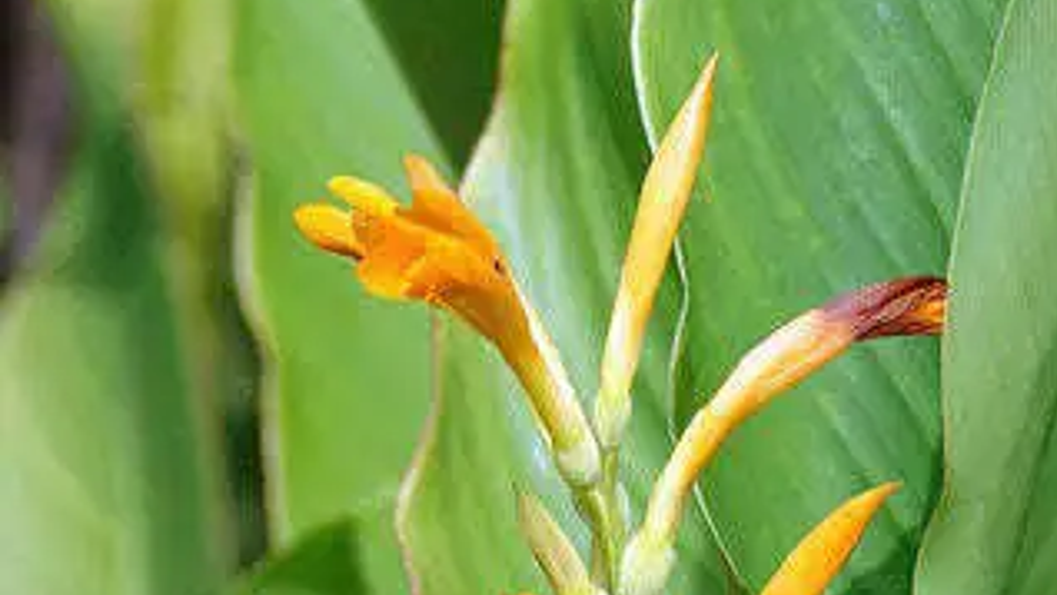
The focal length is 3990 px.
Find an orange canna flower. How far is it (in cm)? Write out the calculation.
Pixel: (653, 250)
Opposite edges: (603, 440), (712, 58)
Apparent size = sqrt((712 - 603)**2 + (440 - 58)**2) = 397 px
Real size ~ 5.5 cm
Depth = focal length * real size / apparent size = 3990 * 5.5 / 397 = 55.3 cm
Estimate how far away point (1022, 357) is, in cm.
54.0
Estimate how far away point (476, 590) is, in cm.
65.4
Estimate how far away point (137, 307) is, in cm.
96.8
